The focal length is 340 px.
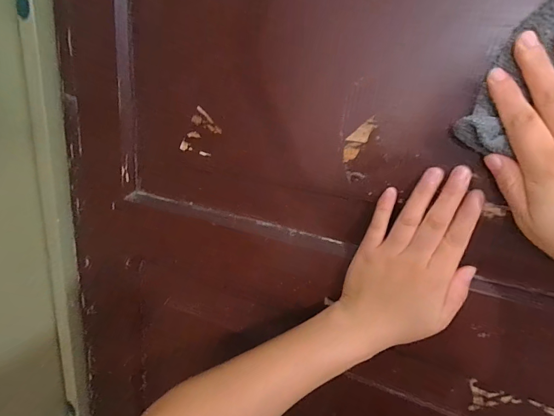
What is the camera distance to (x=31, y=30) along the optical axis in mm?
480

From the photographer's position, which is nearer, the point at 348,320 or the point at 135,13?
the point at 348,320

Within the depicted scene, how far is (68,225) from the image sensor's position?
57.2 centimetres

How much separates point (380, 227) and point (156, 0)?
1.225ft

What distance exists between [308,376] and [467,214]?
0.186 meters

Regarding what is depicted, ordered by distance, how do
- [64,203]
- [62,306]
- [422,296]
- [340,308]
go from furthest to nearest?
[62,306] > [64,203] > [340,308] > [422,296]

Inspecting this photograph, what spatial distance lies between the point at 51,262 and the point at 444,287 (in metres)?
0.621

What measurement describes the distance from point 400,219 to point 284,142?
0.356m

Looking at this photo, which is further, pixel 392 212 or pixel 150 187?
pixel 150 187

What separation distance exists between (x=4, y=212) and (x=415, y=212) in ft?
2.246

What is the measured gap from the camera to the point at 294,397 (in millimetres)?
296

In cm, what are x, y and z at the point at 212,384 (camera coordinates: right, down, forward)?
(-5.5, 14.9, 29.0)

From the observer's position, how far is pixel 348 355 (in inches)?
11.73

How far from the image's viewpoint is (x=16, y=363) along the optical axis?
0.598 metres

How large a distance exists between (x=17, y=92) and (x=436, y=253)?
0.597m

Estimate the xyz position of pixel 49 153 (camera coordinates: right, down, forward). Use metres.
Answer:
(-0.365, -0.087, 0.545)

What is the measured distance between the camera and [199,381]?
296mm

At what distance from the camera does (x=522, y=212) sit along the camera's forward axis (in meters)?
0.240

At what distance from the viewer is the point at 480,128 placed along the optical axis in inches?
9.53

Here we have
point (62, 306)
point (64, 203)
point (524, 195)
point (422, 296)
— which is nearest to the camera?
point (524, 195)

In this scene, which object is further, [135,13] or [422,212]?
[135,13]

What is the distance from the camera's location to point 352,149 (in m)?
0.309

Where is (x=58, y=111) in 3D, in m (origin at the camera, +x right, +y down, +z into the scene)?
(-0.342, -0.152, 0.534)
